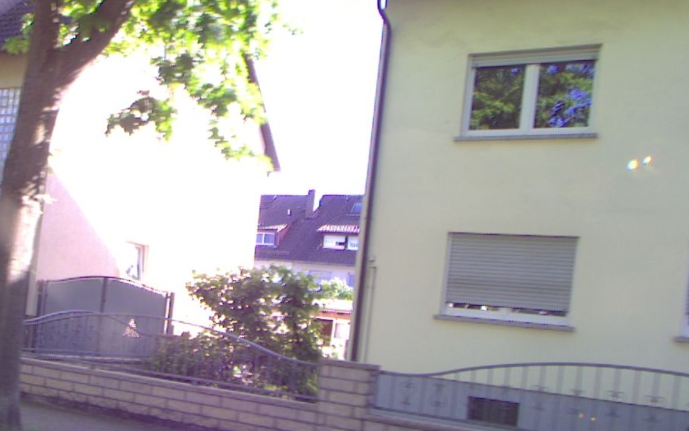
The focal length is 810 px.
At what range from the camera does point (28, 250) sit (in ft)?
22.5

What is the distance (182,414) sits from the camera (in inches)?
372

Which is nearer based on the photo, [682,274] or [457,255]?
[682,274]

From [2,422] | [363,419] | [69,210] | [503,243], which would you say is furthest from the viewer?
[69,210]

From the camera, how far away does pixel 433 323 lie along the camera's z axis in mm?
13618

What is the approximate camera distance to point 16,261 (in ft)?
22.0

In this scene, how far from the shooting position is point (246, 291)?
15.0m

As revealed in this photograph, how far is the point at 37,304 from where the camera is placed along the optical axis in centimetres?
1705

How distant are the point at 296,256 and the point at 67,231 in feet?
134

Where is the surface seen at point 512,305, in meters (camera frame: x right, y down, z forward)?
(2.58, 1.38, 13.29)

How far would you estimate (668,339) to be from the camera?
12329 mm

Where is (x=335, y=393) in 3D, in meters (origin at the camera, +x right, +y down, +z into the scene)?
(-0.10, 1.84, 8.76)

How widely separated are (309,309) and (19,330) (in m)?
8.34

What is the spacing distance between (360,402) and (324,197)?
2201 inches

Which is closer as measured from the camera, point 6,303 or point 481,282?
point 6,303

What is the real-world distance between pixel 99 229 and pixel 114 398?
9882 millimetres

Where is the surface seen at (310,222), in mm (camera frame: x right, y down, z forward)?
(-2687, 468, 62341)

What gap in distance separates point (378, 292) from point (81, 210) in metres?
8.12

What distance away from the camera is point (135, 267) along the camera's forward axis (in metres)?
21.5

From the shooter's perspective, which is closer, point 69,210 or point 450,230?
point 450,230

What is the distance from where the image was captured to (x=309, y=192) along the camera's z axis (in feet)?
205

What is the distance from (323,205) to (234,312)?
48.9 meters

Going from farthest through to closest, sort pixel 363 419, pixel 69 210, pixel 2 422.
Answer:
pixel 69 210
pixel 363 419
pixel 2 422
